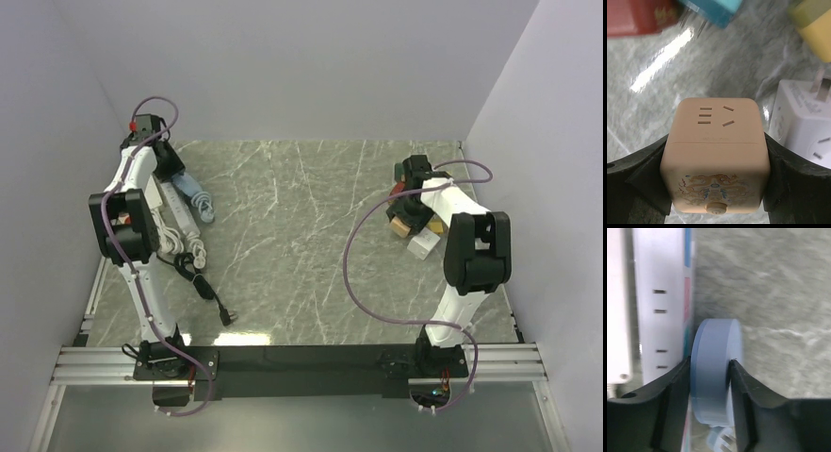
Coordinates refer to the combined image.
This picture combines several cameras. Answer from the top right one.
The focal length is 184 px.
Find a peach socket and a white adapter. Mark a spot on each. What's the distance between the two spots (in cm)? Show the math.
Peach socket: at (714, 158), depth ≈ 9.2 cm
White adapter: at (819, 126), depth ≈ 11.2 cm
Offset in the image plane ≈ 6.5 cm
Depth offset = 11.2 - 9.2 = 2.0 cm
Distance = √(offset in the image plane² + depth offset²) = √(6.5² + 2.0²) = 6.8 cm
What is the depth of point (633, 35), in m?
0.096
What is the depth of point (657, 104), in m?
0.183
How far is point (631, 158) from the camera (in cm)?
8.6
